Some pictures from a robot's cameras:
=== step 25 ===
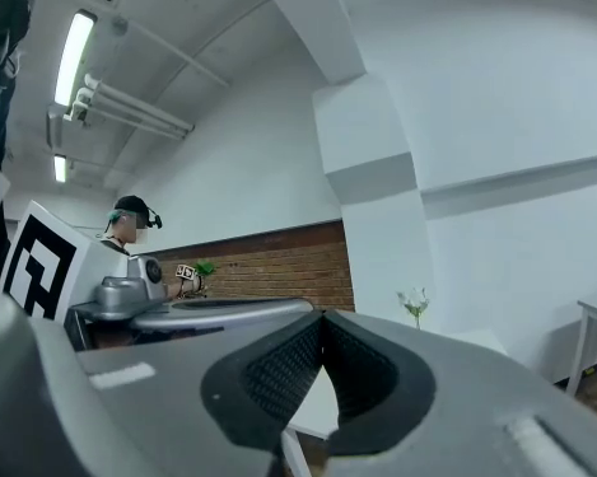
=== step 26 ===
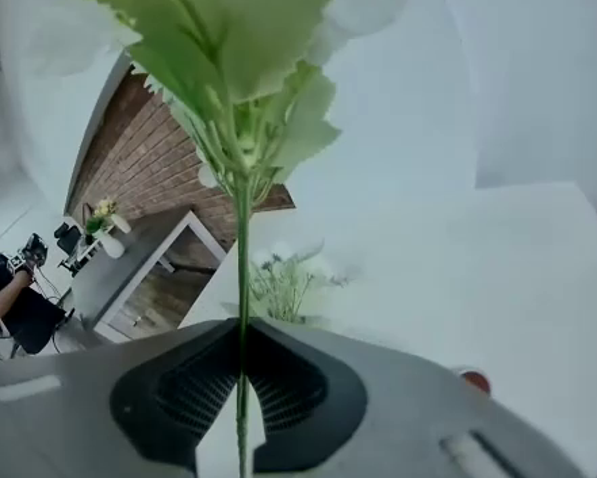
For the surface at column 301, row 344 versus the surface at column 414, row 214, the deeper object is the surface at column 414, row 214.
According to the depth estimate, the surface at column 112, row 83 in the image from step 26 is 40.5 cm from the camera.
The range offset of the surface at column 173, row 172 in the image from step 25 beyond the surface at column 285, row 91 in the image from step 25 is 79.5 cm.
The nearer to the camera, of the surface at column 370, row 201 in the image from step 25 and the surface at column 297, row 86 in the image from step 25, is the surface at column 370, row 201 in the image from step 25.
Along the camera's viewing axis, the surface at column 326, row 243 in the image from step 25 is 121.1 cm out.
